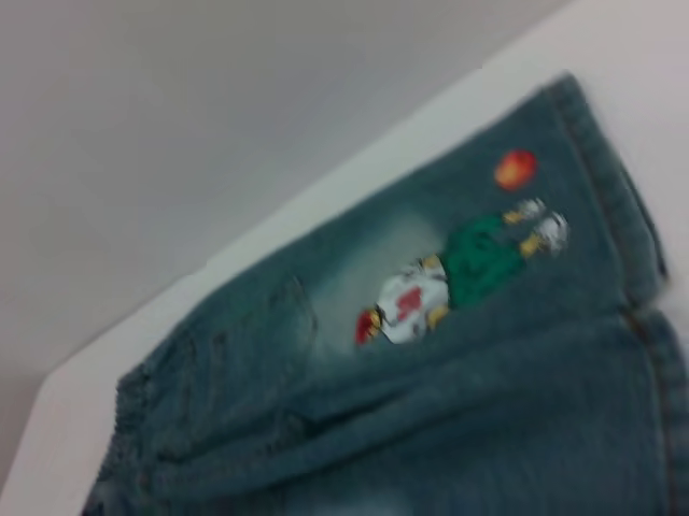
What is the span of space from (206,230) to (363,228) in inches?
9.33

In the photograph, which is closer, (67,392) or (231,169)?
(231,169)

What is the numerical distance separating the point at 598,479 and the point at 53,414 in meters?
0.753

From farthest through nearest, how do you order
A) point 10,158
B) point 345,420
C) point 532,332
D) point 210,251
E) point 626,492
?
point 210,251 > point 10,158 > point 345,420 > point 532,332 > point 626,492

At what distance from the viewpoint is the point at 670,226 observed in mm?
319

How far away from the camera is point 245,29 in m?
0.486

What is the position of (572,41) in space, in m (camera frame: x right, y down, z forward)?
(0.150, -0.150, 0.451)

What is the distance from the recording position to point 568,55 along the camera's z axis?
0.445m

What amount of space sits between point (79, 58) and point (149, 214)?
0.616ft

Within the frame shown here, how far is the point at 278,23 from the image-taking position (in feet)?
1.583

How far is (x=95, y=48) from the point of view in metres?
0.495

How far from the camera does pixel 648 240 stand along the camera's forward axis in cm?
32.0

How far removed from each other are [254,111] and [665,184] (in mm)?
336

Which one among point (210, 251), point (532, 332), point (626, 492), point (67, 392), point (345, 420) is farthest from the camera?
point (67, 392)

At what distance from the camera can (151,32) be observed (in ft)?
1.592

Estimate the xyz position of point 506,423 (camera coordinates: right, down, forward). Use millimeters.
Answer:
(76, 81, 326)

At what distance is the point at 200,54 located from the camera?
50.2 cm

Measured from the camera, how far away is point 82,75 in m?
0.515

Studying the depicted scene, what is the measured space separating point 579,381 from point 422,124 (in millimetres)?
292

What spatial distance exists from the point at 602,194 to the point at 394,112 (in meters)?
0.242

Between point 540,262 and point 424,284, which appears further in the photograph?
point 424,284

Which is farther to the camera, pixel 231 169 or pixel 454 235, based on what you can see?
pixel 231 169

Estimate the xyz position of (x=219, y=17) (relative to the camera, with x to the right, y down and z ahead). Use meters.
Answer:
(-0.098, -0.177, 0.477)
